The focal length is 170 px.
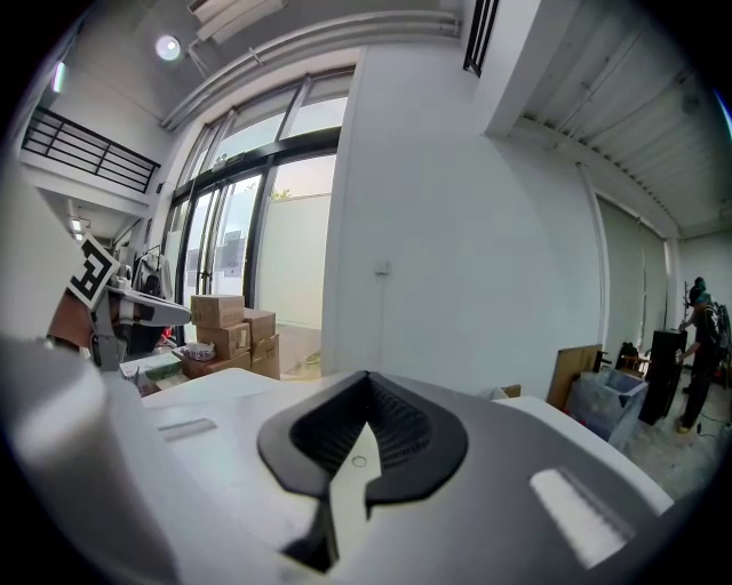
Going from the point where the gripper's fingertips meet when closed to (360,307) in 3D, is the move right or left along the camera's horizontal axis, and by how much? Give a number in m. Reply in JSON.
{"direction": "left", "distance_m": 0.046}

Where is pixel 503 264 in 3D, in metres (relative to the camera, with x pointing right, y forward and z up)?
(0.848, 0.926, 0.154)

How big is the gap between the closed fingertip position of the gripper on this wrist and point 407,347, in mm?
981

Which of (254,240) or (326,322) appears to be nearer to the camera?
(326,322)

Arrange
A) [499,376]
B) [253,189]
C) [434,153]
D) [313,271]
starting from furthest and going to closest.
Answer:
[253,189]
[313,271]
[434,153]
[499,376]

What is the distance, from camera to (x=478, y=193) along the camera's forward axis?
95.8 cm

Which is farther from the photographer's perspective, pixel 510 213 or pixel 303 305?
pixel 303 305

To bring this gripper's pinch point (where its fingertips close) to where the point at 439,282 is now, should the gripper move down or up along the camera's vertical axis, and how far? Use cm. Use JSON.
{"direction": "up", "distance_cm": 8.9}

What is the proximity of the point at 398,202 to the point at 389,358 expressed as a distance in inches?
38.95

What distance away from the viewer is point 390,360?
1.020m

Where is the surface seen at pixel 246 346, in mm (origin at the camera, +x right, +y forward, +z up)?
(-789, 942, -373)

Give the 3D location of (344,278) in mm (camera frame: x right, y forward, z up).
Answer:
(-155, 1080, 67)

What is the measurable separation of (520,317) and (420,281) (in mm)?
717

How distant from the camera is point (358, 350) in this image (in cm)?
105.3

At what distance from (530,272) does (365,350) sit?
119.9cm

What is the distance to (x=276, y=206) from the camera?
5.228 ft

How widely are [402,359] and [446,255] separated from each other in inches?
27.27

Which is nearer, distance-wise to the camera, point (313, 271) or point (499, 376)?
point (499, 376)

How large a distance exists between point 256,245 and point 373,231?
1.270 m

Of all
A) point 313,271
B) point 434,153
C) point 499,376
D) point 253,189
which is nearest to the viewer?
point 499,376

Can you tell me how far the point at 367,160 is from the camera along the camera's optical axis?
107.9 centimetres

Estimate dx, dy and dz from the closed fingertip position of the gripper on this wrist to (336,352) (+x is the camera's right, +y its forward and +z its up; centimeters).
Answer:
(-20.5, 96.5, -36.1)

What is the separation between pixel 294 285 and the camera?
1526 mm

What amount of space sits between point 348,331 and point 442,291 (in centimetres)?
62.6

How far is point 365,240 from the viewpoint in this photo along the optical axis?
1.067 m

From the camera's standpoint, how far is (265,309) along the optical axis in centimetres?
158.8

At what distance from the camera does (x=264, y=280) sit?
5.206 feet
